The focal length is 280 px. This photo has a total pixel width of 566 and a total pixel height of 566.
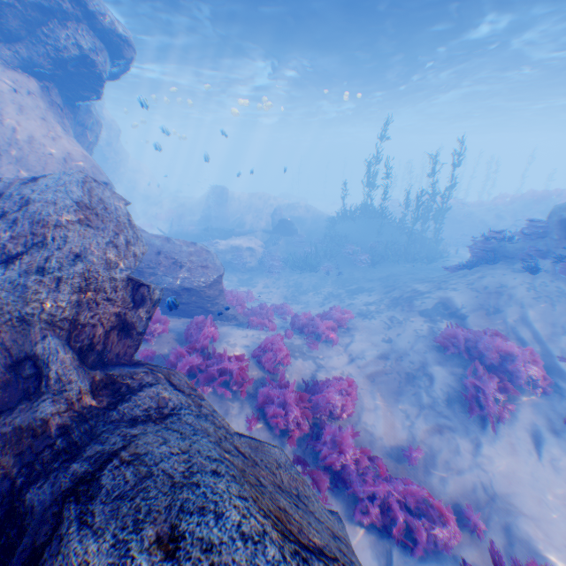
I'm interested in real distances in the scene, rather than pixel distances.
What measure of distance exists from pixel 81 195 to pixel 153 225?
25.0 meters

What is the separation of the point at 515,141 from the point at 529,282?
8141 cm

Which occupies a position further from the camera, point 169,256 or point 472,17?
point 472,17

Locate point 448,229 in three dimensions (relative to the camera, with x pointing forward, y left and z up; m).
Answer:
(25.95, -15.21, 4.91)

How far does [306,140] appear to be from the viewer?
7550cm

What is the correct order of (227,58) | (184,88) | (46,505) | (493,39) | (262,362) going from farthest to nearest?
(184,88), (227,58), (493,39), (262,362), (46,505)

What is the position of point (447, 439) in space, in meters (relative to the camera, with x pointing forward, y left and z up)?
(6.63, -3.84, -3.68)

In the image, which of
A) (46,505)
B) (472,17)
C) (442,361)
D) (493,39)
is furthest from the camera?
(493,39)

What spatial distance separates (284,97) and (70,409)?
35.3m

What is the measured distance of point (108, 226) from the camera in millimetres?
5051

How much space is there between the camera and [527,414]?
6824 mm

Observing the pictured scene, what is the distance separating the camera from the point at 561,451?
20.2 feet

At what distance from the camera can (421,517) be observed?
200 inches

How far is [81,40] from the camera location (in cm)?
912

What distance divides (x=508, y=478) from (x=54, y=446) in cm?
801

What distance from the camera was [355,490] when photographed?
210 inches

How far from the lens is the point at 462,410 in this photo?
7.14 m

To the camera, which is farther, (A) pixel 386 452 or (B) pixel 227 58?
(B) pixel 227 58

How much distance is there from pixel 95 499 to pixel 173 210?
3214 centimetres

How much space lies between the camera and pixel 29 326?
354cm

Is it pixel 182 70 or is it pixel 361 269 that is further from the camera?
pixel 182 70

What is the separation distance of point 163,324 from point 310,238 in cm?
1661

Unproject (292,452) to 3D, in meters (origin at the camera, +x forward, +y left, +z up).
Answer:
(5.91, -0.19, -3.54)
